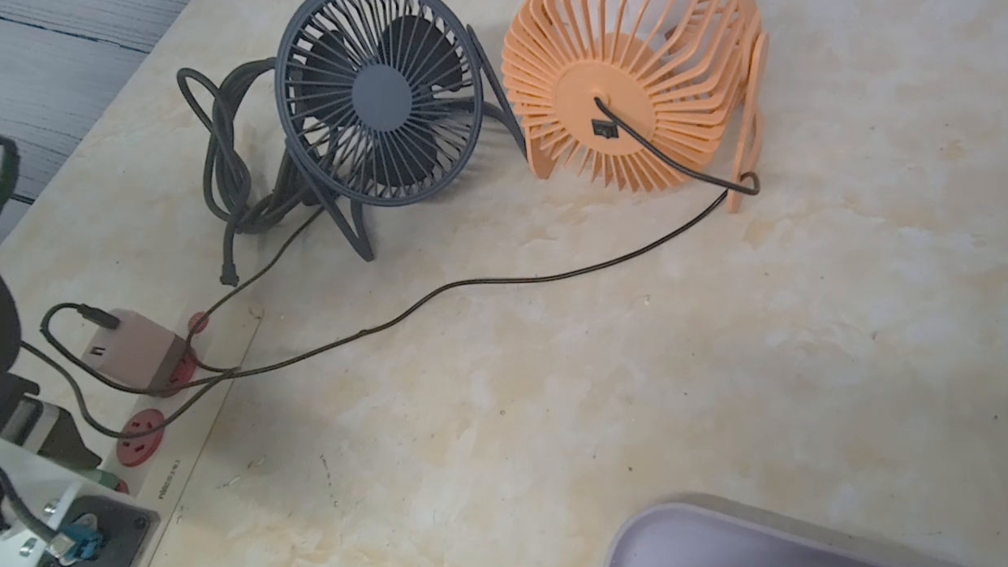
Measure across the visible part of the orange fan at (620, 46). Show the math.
Physical span ≈ 14.3 cm
Endpoints: (506, 41), (764, 53)
Apparent span = √((764 - 506)² + (53 - 41)²) = 258 px
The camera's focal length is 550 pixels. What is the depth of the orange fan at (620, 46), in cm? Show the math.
Distance = focal length · physical span / apparent span = 550 · 14.3 / 258 = 30.5 cm
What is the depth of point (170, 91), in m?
0.605
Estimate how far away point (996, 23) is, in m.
0.329
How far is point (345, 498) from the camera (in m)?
0.327
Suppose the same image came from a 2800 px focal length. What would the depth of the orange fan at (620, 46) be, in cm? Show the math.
Distance = focal length · physical span / apparent span = 2800 · 14.3 / 258 = 155.2 cm
